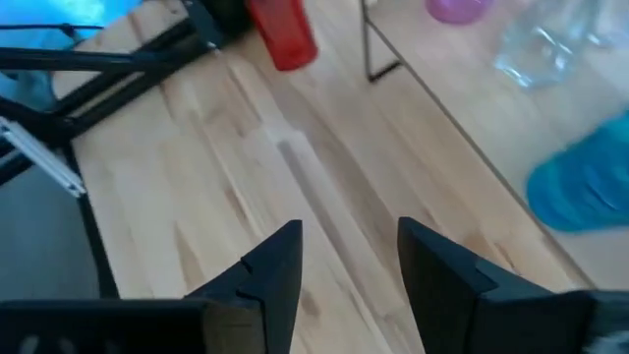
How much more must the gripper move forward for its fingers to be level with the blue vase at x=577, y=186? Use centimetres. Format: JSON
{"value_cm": 8.6}

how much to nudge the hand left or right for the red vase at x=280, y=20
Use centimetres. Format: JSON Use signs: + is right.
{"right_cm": -5.5}

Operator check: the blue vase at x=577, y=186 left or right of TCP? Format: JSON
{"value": "right"}

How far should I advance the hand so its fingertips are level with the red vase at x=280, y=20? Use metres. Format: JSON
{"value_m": 0.290}

